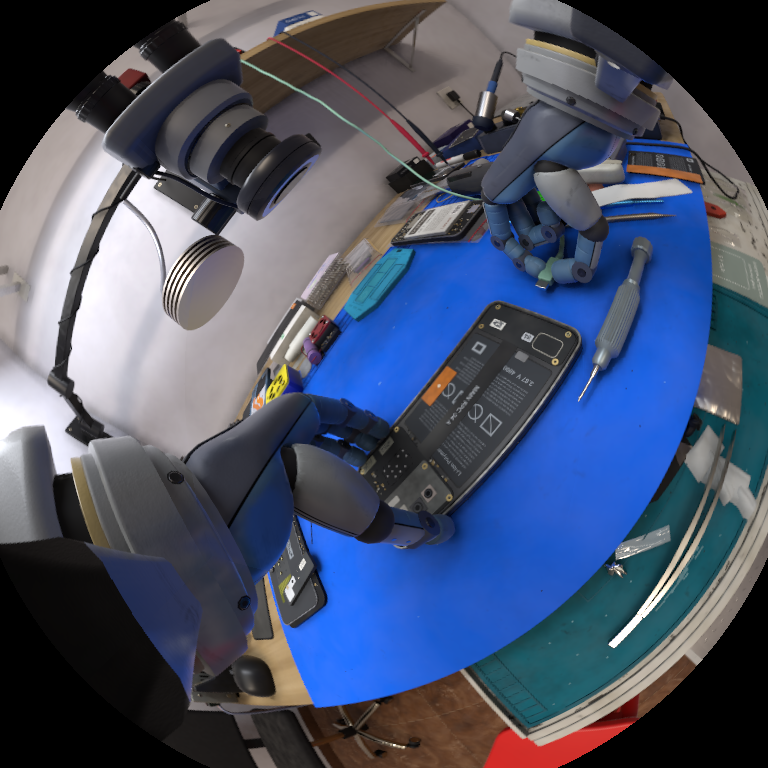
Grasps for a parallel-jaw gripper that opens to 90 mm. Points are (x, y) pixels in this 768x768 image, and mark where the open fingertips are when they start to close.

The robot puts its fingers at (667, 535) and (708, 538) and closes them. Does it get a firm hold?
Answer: Yes

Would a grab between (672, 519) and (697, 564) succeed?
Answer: Yes

